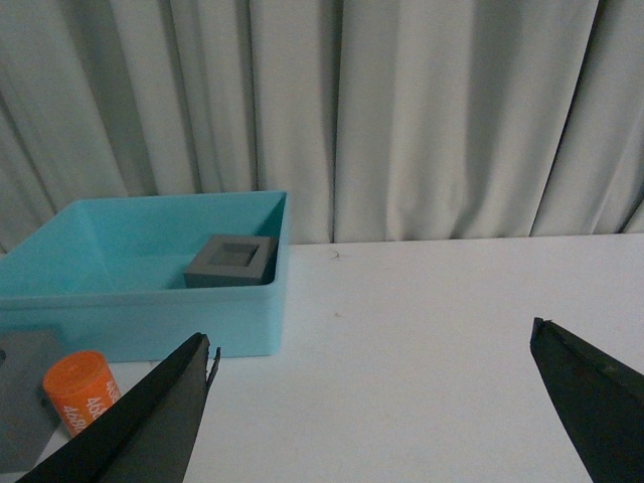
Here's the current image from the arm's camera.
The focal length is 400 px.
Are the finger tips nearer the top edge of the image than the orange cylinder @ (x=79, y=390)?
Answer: yes
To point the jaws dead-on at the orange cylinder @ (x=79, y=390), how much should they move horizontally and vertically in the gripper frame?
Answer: left by 203mm; down by 190mm
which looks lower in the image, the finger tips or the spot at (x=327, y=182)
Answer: the finger tips
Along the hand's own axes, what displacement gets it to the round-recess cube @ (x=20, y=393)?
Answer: left by 261mm; down by 204mm; forward by 149mm
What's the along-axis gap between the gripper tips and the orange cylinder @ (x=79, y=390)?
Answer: around 141mm
